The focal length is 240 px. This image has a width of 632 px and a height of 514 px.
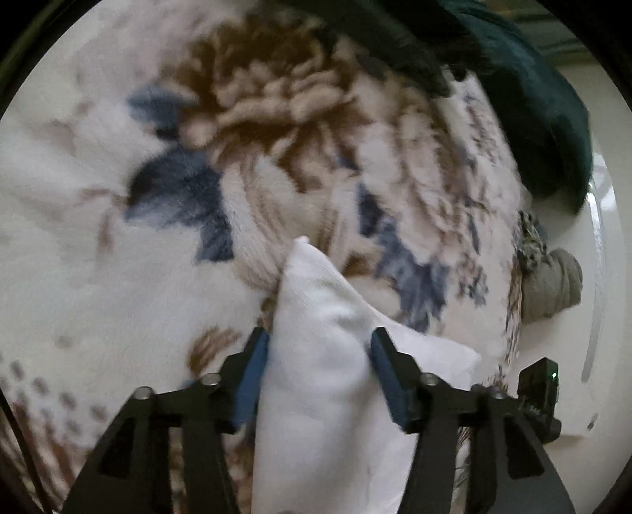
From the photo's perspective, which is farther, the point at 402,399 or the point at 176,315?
the point at 176,315

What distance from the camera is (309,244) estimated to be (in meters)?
0.139

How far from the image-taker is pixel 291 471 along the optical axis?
3.89 inches

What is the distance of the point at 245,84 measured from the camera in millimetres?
113

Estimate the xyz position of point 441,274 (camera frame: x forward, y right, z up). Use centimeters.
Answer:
(21.7, 12.2, -0.7)

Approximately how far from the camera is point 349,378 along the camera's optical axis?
0.114m

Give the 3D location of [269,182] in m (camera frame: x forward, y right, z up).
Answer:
(0.125, -0.027, 0.047)

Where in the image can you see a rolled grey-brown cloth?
(553, 284)

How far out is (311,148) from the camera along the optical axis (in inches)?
5.44

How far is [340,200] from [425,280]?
11.0cm

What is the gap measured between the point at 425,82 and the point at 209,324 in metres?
0.328

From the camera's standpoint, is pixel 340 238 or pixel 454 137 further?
pixel 454 137

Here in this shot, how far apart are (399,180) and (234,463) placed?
0.244 metres

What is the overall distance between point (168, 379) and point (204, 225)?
81 mm

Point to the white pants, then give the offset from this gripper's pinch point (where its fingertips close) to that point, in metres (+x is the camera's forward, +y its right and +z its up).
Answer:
(324, 356), offset (-0.020, 0.003, -0.008)

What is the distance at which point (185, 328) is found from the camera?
0.104m

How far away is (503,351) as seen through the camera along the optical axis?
1.268 feet

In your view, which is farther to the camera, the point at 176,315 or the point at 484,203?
the point at 484,203

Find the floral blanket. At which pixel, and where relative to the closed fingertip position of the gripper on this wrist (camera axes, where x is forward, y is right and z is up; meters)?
(118, 256), offset (-0.046, -0.094, 0.040)

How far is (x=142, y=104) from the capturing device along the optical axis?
0.083 m
